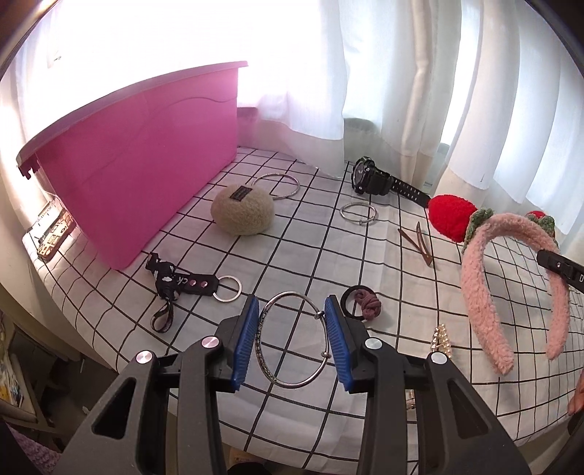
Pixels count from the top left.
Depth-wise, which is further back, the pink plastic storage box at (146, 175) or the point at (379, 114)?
It's the point at (379, 114).

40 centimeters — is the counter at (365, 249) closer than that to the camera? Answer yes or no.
yes

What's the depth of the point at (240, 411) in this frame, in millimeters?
130 millimeters.

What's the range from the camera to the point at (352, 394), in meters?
Maybe 0.142 meters.

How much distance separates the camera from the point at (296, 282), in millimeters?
Roughly 216 millimeters from the viewpoint.

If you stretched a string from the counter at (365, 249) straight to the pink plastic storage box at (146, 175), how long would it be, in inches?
About 10.4 inches, straight-line.

